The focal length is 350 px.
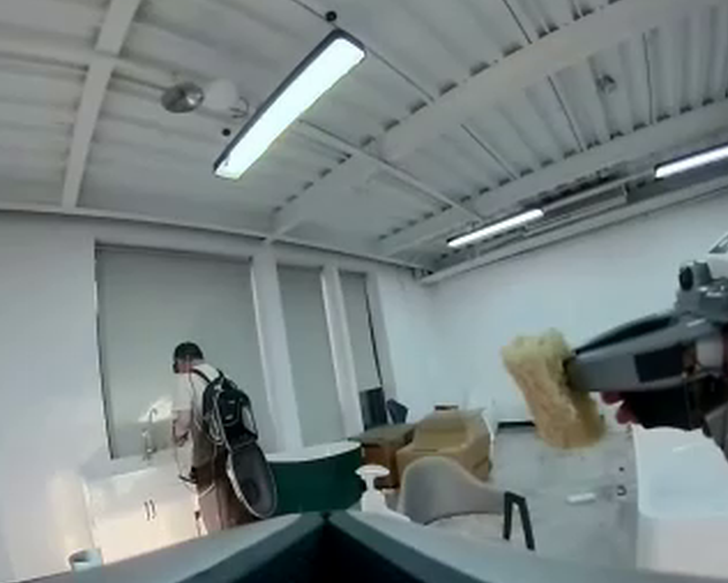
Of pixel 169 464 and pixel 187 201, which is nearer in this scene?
pixel 169 464

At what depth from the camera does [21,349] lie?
1.631m

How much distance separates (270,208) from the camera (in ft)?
10.540

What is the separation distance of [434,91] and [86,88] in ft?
6.470

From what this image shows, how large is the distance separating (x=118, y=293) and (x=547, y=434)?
2.940 m

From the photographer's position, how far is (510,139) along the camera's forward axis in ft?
9.051

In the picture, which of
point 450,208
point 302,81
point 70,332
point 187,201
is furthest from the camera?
point 450,208

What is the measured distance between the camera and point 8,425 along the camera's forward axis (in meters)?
1.417

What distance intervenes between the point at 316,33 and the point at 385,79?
21.53 inches

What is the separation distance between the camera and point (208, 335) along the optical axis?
9.379ft

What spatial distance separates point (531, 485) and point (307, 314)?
274.2 cm

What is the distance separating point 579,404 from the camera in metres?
0.218

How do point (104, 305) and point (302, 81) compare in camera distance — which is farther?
point (104, 305)

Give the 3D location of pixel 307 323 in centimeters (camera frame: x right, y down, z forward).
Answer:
(-60.9, 34.8, 372.4)

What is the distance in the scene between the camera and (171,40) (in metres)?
1.342

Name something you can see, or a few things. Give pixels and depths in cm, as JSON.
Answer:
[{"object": "sponge", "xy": [558, 385], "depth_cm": 22.3}]

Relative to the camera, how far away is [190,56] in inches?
57.79

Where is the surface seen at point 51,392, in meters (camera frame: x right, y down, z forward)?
(-2.079, 0.634, 1.705)
